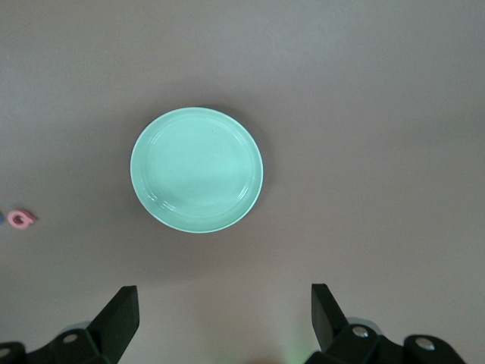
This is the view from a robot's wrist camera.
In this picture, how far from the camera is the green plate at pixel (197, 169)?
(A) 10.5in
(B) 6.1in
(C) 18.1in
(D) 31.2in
C
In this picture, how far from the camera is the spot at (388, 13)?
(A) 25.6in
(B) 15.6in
B
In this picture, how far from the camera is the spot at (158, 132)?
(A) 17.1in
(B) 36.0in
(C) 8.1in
A
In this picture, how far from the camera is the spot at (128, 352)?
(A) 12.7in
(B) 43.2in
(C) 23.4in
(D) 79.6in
C
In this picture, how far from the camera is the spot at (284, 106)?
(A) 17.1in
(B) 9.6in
A
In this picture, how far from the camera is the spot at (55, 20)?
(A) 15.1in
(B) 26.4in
A
